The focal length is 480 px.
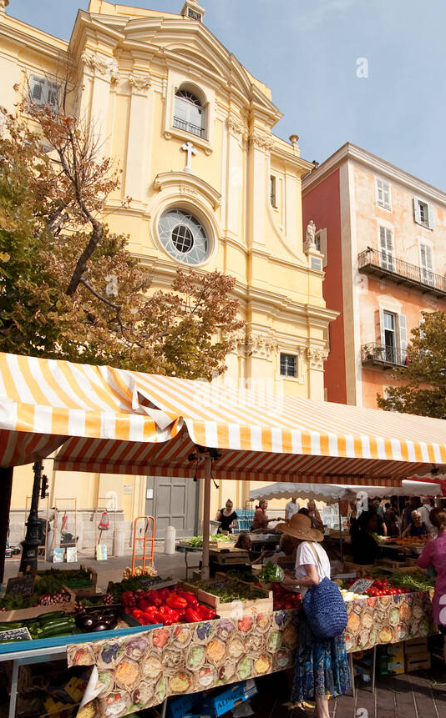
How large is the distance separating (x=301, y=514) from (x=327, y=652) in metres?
1.30

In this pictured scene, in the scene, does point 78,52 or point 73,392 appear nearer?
point 73,392

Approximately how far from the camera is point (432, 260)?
29513 mm

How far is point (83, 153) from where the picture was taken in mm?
8906

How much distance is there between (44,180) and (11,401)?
25.6ft

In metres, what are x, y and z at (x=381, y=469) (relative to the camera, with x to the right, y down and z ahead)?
(3.32, 2.33, 9.73)

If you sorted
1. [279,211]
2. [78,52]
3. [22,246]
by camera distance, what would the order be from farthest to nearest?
[279,211] → [78,52] → [22,246]

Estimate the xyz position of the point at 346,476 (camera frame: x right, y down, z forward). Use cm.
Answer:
(283, 273, 1067)

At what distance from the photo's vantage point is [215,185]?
23075 millimetres

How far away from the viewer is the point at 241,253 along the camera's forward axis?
75.8ft

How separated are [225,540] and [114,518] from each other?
4.33m

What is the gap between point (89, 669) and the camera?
3.57 metres

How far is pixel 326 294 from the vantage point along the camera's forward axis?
27918 mm

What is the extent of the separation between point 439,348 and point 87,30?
18.6 meters

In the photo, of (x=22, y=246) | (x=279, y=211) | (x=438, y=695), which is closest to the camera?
(x=438, y=695)

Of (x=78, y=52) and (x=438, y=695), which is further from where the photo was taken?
(x=78, y=52)

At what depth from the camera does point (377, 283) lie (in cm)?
2698

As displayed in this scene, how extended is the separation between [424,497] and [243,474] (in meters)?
14.1

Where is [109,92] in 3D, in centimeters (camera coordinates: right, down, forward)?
(-448, -1041, 2134)

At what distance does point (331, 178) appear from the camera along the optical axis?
29132mm

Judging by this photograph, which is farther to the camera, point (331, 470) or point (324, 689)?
point (331, 470)

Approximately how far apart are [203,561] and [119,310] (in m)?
4.71

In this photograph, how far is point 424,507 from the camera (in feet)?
55.2
